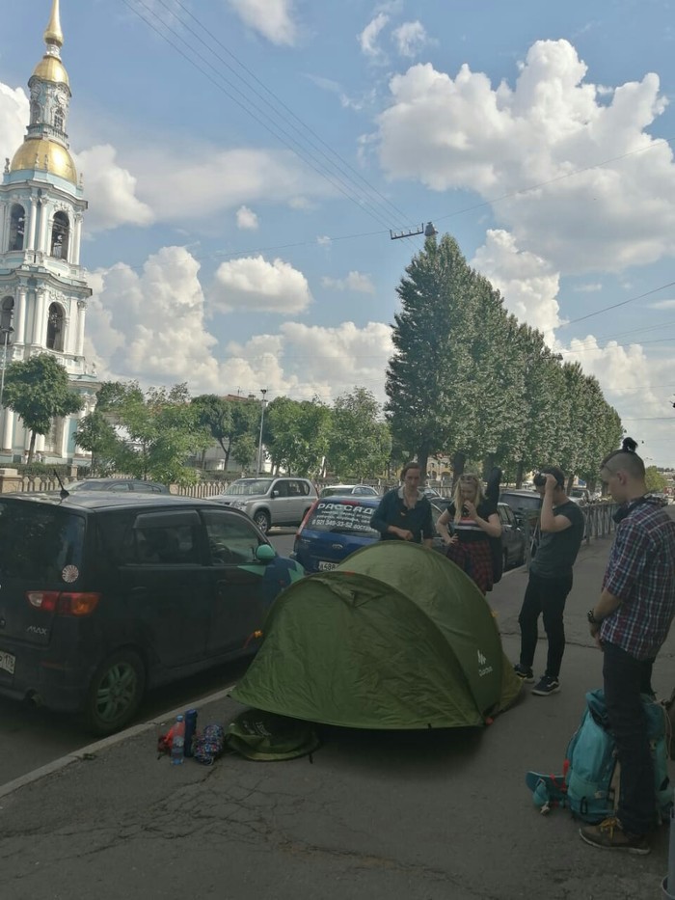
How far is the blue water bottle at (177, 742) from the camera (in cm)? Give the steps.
Opposite edges: (178, 715), (176, 764)
True span ≈ 30.6 cm
Apparent span = sqrt((178 - 176)^2 + (764 - 715)^2) = 49 px
Focal length ≈ 720 px
Distance = focal length * true span / apparent span = 720 * 30.6 / 49 = 449.6 cm
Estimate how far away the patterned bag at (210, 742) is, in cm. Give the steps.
Opposite edges: (208, 725), (208, 765)
True span ≈ 24.8 cm
Apparent span = 765 - 725 = 40 px
Distance = focal length * true span / apparent span = 720 * 24.8 / 40 = 446.4 cm
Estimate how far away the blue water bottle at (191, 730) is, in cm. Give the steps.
Opposite edges: (191, 709), (188, 757)
True span ≈ 30.2 cm
Apparent span = sqrt((191 - 188)^2 + (757 - 709)^2) = 48 px
Distance = focal length * true span / apparent span = 720 * 30.2 / 48 = 453.0 cm
